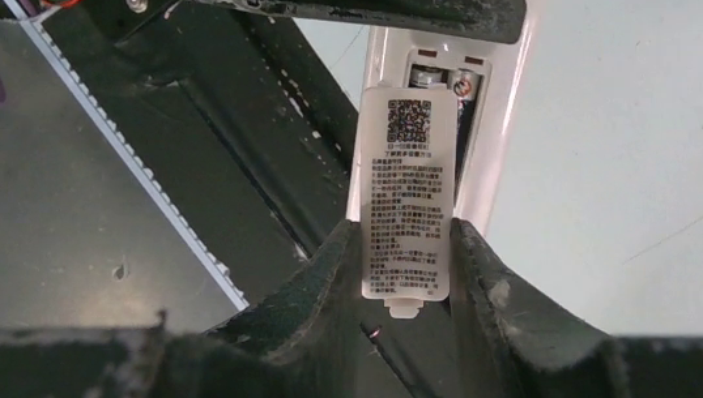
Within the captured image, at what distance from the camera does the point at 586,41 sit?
1.201ft

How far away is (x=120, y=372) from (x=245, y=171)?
390mm

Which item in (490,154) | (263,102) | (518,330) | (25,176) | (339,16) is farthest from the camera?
(25,176)

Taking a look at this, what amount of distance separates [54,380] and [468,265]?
0.080 meters

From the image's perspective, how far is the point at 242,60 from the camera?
40.4cm

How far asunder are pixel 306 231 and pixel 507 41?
11.58 inches

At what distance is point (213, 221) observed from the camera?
428 millimetres

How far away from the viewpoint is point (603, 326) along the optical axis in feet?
1.322

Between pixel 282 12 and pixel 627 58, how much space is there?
0.311 metres

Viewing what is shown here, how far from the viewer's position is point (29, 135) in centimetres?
43.8

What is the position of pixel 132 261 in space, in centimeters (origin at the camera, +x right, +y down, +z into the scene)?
(-16.3, 4.6, 44.5)

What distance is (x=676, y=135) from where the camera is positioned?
1.209 feet

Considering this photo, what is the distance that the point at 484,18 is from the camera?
0.460 ft

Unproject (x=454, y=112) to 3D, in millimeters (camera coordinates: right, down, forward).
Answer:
(26, -22, 138)

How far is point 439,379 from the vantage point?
16.75 inches

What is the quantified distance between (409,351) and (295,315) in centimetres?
35.9

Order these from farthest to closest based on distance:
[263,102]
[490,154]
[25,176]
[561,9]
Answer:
[25,176]
[263,102]
[561,9]
[490,154]

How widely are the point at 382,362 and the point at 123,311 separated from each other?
0.662 ft

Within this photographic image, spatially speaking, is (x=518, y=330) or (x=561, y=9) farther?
(x=561, y=9)

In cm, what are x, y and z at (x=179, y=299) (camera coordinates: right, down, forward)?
(-12.8, 7.5, 44.6)

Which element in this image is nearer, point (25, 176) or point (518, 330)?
point (518, 330)

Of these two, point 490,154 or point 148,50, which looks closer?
point 490,154

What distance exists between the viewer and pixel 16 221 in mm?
453
